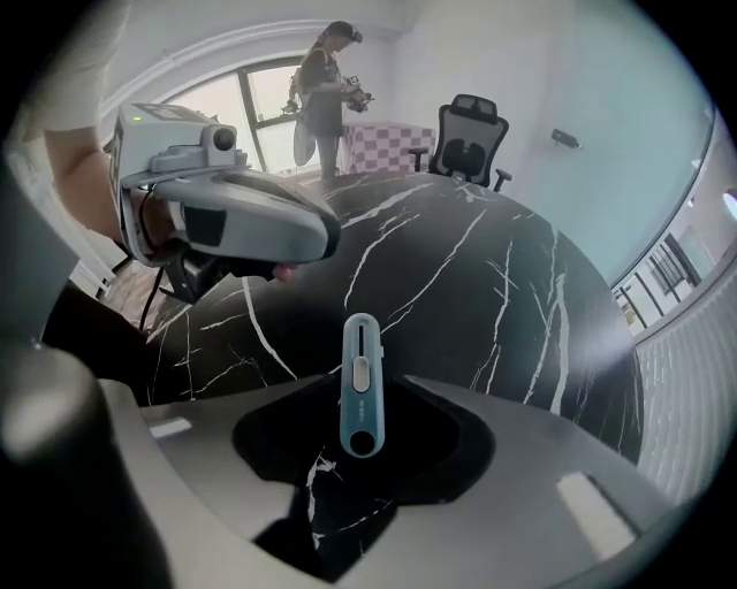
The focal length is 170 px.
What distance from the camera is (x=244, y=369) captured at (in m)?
0.125

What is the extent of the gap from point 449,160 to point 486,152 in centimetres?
29.7

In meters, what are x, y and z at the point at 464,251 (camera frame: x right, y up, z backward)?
(0.128, 0.052, -0.211)

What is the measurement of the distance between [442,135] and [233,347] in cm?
170.6

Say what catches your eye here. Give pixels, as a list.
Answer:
- light blue plastic utility knife [361,385]

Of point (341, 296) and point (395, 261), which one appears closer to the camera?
point (341, 296)

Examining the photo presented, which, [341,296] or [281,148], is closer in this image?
[341,296]

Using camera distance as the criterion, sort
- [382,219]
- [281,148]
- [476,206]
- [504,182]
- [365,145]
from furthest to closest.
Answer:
[281,148], [504,182], [365,145], [476,206], [382,219]

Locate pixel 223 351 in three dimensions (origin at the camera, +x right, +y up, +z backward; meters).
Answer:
(-0.139, -0.059, -0.134)

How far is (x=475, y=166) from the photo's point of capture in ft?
3.416

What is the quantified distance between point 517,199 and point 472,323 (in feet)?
5.452

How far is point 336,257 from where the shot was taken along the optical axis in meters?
0.208

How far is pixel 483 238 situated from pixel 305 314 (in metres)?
0.264

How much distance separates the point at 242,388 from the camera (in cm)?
11.5

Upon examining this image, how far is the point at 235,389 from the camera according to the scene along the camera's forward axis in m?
0.113

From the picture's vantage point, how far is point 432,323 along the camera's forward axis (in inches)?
5.96

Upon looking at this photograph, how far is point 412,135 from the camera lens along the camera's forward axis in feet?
3.279

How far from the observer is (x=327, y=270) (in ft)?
0.638
